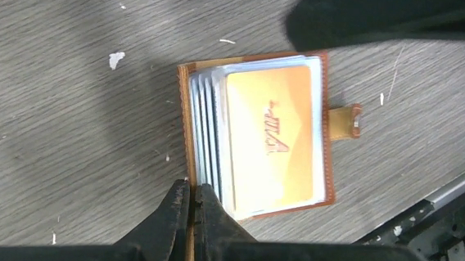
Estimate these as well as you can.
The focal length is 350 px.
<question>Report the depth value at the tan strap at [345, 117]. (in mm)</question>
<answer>225 mm</answer>
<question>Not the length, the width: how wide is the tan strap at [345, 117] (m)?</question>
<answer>0.018 m</answer>
